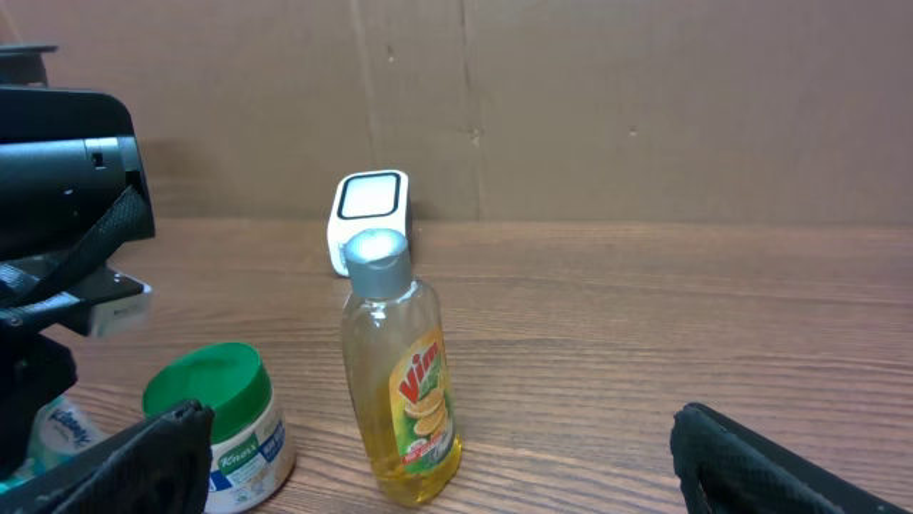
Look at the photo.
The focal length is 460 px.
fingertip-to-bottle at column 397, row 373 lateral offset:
Left: 1 in.
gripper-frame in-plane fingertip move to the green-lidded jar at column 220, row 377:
Left: 5 in and down: 4 in.
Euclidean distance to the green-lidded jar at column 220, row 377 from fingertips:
8 in.
